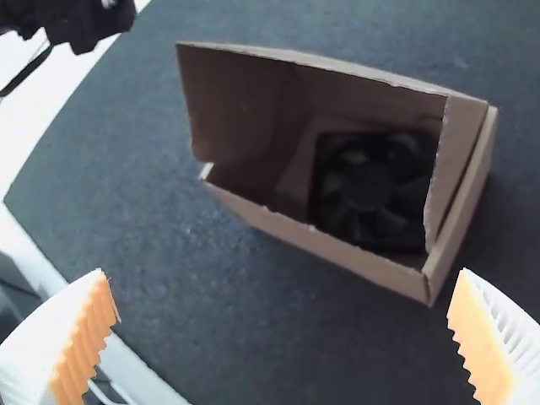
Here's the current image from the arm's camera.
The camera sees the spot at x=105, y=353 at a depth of 40.4cm.
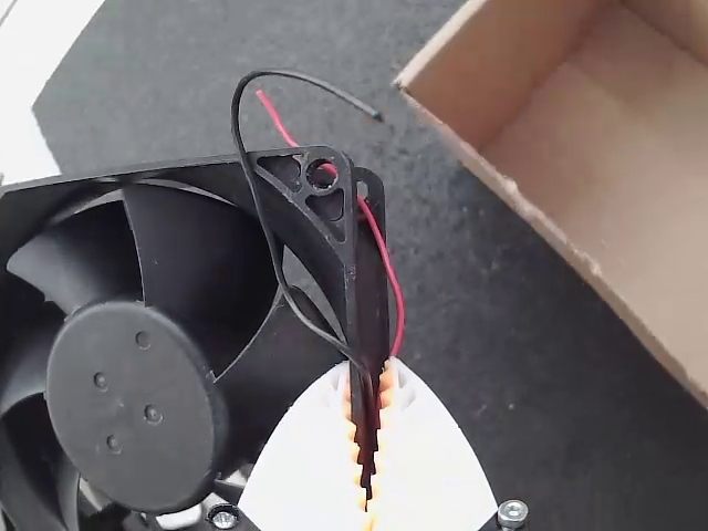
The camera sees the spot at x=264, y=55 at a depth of 35.4cm.
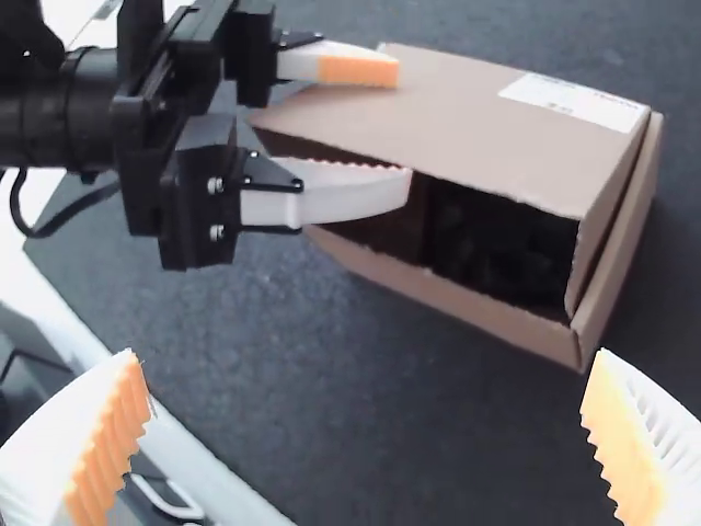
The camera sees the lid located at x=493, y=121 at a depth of 24.9cm.
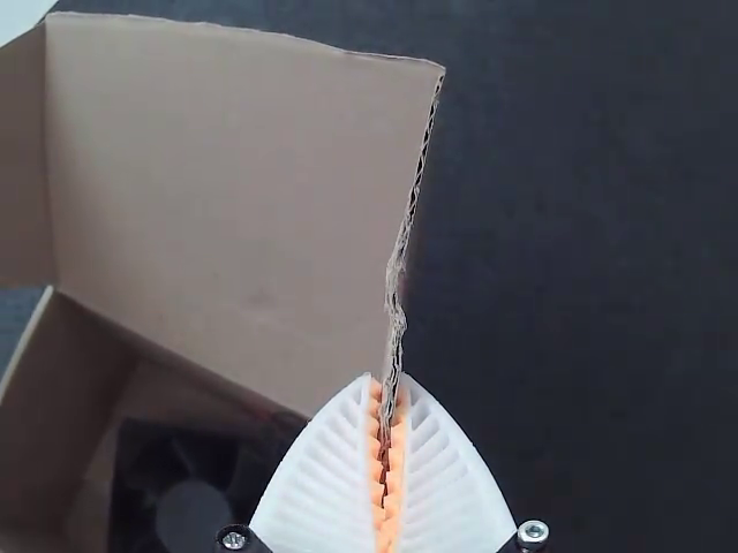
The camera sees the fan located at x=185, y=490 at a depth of 29.2cm.
